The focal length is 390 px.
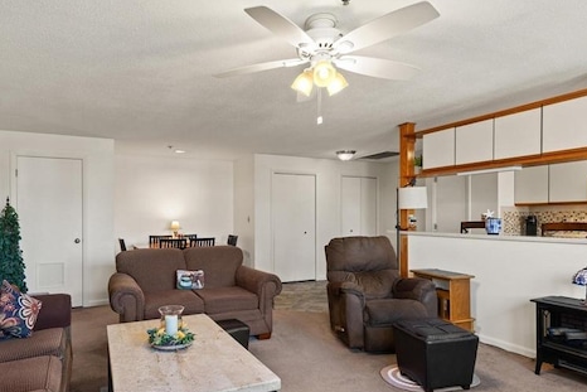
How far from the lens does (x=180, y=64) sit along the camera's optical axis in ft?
8.91

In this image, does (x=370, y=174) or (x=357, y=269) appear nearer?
(x=357, y=269)

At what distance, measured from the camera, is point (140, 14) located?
2.02m

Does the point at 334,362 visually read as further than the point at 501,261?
No

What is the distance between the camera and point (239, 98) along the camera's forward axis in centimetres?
356

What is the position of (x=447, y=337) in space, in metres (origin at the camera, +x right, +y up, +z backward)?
(1.05, -0.98, -2.74)

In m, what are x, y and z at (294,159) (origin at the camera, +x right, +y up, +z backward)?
(-0.02, 0.64, -7.02)

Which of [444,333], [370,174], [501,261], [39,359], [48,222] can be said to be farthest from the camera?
[370,174]

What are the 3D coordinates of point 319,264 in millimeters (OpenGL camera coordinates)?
(458, -1295, -7303)

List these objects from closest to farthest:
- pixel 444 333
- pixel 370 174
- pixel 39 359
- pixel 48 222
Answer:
pixel 39 359, pixel 444 333, pixel 48 222, pixel 370 174

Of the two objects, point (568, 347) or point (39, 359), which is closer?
point (39, 359)

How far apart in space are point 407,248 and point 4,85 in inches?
171

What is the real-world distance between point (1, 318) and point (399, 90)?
3.43 metres

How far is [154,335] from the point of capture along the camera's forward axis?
7.05ft

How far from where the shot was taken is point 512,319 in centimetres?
372

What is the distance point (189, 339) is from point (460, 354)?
1.88 metres

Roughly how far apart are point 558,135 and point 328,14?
251cm

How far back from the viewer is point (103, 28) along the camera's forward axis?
7.03 ft

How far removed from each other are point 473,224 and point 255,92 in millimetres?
3791

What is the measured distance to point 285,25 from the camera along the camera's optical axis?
1760 millimetres

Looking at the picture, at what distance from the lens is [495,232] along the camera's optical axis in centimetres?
401

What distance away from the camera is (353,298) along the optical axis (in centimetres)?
349

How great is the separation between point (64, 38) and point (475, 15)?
7.67 feet
